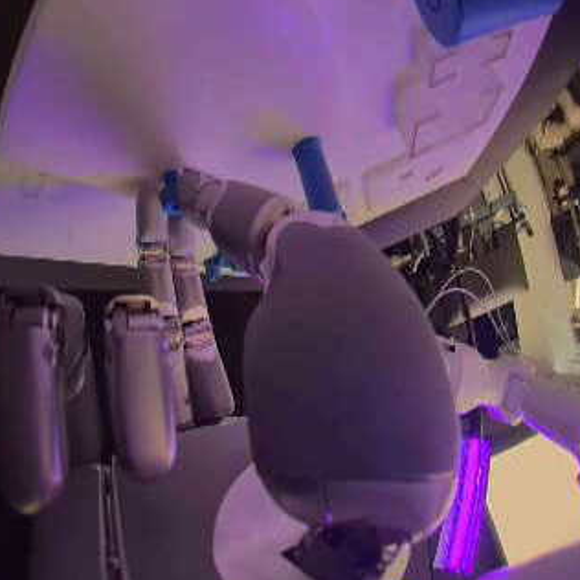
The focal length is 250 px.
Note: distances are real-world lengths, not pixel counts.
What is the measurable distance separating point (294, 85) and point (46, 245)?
7.45 inches

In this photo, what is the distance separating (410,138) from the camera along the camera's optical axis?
14.2cm

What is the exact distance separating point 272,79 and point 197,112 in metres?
0.035

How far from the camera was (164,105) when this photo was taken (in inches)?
3.12

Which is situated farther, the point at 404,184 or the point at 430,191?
the point at 430,191

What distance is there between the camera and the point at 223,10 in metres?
0.058

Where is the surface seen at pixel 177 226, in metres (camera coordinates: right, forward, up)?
(-0.059, 0.119, 0.027)

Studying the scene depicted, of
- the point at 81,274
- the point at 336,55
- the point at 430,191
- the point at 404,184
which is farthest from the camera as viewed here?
the point at 430,191

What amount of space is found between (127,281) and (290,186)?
0.711ft

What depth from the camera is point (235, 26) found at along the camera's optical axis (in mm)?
64

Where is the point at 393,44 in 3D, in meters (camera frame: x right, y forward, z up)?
(0.055, 0.092, 0.091)

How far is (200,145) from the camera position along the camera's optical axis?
110 millimetres

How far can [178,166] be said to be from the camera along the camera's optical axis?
11.6cm

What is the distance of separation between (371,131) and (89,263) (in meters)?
0.255

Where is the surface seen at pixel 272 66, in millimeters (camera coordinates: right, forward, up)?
(-4, 85, 73)

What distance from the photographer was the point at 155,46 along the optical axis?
2.27 inches

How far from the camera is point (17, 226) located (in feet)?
0.288

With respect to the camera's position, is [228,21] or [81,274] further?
[81,274]

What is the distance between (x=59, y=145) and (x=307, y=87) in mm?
115

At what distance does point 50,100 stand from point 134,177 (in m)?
0.059

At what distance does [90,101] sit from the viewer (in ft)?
0.197

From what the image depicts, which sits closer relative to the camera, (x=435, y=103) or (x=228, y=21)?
(x=228, y=21)

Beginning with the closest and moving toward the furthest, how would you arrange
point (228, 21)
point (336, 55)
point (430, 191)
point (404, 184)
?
point (228, 21) → point (336, 55) → point (404, 184) → point (430, 191)
